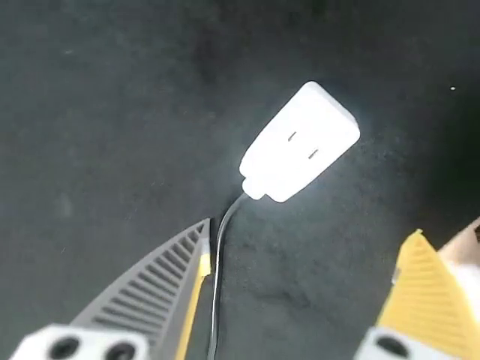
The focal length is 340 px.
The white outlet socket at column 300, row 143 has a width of 0.032 m.
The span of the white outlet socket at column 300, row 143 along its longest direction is 0.060 m.
